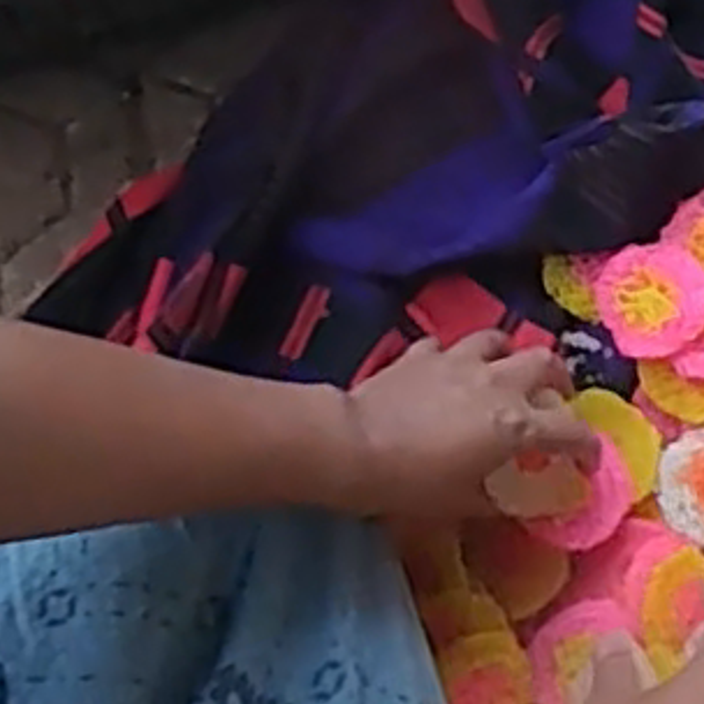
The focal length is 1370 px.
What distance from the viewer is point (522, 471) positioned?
0.689m

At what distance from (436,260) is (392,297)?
0.123 feet

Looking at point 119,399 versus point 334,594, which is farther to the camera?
point 334,594

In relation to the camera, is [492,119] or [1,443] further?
[492,119]

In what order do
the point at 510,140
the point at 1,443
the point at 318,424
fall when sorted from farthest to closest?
the point at 510,140
the point at 318,424
the point at 1,443

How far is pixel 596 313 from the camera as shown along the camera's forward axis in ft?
2.476

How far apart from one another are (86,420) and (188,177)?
0.286m

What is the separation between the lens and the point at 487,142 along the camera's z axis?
2.508 ft

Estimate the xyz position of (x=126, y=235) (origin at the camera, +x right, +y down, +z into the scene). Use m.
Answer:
(-0.122, -0.065, 0.755)

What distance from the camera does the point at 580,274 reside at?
753 millimetres

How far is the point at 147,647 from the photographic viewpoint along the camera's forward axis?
0.576 meters

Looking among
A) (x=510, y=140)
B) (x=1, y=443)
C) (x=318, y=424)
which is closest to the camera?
(x=1, y=443)

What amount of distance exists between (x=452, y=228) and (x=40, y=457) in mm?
321

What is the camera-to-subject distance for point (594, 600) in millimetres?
699

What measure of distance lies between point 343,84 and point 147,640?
0.338 metres

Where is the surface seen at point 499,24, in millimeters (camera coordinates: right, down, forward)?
(86, -193, 787)

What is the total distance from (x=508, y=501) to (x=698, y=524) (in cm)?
9.8

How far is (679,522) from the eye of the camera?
2.278 feet

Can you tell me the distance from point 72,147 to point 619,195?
1.181ft

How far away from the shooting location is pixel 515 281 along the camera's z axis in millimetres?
766

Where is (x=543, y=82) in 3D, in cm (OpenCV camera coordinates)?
(10.9, -15.4, 76.5)

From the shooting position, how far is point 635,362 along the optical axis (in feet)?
2.408
